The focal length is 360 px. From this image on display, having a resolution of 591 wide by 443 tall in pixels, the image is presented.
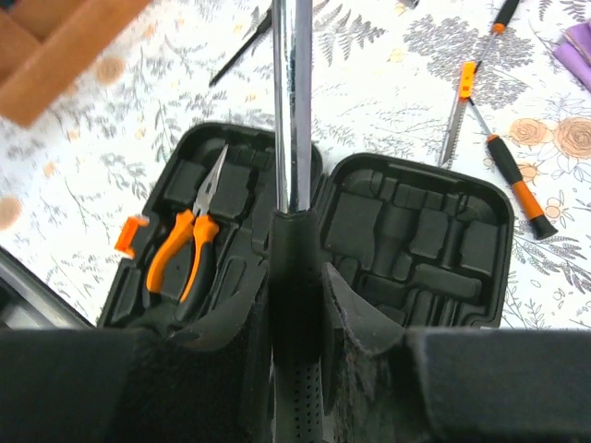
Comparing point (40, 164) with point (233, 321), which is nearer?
point (233, 321)

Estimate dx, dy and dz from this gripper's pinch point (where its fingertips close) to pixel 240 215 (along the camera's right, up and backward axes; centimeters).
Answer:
(-5.0, 2.7, -16.7)

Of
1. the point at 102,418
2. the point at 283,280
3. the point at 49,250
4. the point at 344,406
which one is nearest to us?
the point at 102,418

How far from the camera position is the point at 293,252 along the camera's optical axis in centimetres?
10.8

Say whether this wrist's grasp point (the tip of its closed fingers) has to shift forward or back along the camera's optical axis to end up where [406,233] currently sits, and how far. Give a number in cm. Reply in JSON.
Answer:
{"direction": "forward", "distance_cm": 14.3}

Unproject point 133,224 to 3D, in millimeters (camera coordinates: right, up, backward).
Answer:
(-161, 1, -351)

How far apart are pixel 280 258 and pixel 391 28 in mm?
349

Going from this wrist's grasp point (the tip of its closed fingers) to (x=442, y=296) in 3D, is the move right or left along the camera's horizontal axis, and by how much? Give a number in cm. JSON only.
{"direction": "right", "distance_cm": 10.8}

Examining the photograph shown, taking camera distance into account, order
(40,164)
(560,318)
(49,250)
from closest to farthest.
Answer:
(560,318), (49,250), (40,164)

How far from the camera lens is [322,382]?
126 mm

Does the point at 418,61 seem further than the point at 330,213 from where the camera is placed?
Yes

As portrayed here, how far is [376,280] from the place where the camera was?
0.290 meters

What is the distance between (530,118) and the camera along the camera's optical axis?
31.4 cm

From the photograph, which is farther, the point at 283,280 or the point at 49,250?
the point at 49,250

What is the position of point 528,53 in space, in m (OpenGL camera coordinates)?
(0.213, 0.160, -0.331)

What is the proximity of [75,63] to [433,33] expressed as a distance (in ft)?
1.328

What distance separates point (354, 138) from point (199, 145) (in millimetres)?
150

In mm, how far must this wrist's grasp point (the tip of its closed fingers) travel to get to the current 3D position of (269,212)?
164

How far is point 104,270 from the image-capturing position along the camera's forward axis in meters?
0.355

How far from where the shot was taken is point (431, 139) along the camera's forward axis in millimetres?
326

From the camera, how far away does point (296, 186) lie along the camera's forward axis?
10.2 cm

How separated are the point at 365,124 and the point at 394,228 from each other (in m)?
0.110

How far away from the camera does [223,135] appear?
0.347 metres

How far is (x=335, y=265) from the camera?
29.0 cm

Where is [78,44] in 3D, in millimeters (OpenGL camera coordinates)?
(-255, 209, -413)

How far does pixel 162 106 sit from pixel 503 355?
42.9 centimetres

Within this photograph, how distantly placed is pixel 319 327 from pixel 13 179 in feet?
1.492
